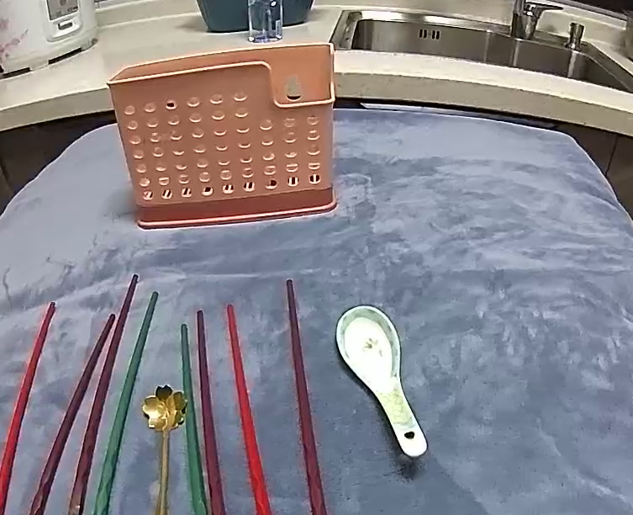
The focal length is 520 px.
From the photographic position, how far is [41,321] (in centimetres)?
37.3

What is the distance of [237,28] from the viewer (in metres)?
0.94

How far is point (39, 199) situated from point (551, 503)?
0.59 meters

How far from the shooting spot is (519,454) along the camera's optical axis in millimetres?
260

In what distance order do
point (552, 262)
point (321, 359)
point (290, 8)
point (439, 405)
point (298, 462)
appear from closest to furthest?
point (298, 462) < point (439, 405) < point (321, 359) < point (552, 262) < point (290, 8)

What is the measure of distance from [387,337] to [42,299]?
28.5 cm

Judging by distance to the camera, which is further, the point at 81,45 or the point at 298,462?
the point at 81,45

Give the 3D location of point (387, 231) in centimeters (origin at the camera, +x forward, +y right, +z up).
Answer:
(43.5, 5.8, 2.2)

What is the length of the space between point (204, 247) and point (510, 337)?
257 millimetres

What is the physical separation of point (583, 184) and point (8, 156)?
88.8 centimetres

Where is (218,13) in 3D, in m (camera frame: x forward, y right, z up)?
(0.922, -0.194, 0.482)

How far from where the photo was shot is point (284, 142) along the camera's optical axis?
434 mm

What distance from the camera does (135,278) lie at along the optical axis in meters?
0.40

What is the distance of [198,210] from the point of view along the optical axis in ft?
1.53

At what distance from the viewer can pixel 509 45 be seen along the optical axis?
1.06m

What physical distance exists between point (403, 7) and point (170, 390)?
43.72 inches

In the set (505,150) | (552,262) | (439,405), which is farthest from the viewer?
(505,150)

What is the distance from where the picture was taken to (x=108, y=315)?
0.37 m

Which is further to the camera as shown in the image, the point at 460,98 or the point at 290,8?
the point at 290,8

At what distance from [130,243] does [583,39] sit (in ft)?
3.76

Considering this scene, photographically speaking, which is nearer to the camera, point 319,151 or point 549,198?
point 319,151

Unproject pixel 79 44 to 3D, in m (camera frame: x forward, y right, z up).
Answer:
(0.963, -0.498, 0.478)

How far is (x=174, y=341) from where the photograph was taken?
34.8cm
